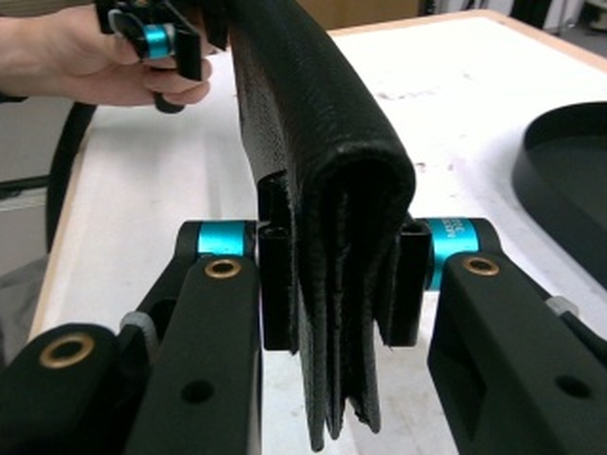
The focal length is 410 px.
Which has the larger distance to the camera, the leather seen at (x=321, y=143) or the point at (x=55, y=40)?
The point at (x=55, y=40) lies farther out.
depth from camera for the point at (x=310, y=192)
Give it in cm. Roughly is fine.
It's roughly 7 centimeters from the lens.
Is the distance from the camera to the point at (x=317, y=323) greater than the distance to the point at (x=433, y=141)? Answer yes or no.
No.
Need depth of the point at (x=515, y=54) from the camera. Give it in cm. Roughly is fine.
The camera is 46 centimeters from the point at (x=515, y=54).
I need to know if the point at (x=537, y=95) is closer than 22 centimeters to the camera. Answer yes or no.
No.
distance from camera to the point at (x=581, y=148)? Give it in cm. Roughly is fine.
Somewhere near 31 centimeters.
